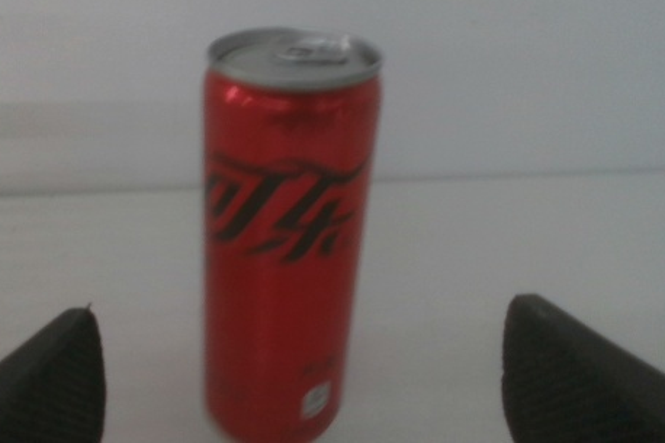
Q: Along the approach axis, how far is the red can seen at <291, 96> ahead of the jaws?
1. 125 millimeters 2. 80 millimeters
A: 2. 80 millimeters
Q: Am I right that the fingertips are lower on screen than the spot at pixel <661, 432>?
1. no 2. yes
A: 1. no
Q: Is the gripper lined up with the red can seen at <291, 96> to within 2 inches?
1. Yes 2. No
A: 1. Yes
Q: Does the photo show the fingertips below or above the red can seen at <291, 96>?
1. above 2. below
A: 2. below
